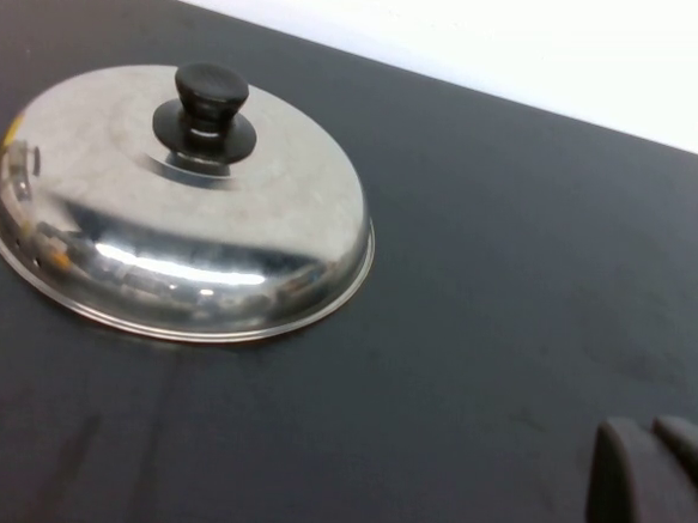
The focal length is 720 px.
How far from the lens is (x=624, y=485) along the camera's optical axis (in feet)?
0.311

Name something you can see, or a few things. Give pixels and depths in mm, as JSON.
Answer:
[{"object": "lid", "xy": [175, 202], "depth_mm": 291}]

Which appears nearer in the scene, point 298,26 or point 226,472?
point 226,472

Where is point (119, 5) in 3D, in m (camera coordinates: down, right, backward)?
(-0.151, -0.136, -0.430)

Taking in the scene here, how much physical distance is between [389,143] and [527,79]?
0.162 meters

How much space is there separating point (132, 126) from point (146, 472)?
155 millimetres

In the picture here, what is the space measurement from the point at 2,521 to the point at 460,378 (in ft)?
0.572

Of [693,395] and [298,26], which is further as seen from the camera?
[298,26]

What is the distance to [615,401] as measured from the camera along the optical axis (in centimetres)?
32.3

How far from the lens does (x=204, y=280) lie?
0.277 meters

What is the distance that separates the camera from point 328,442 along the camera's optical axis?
0.255 metres

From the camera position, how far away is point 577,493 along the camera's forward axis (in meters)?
0.279

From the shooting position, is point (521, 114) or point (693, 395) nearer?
point (693, 395)

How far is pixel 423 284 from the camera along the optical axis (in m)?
0.334

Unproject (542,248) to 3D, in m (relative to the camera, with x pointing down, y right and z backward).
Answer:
(-0.007, 0.105, -0.391)

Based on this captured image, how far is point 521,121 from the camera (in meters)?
0.499

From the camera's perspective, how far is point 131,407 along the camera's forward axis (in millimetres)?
238

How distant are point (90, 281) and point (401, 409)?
12.7 centimetres
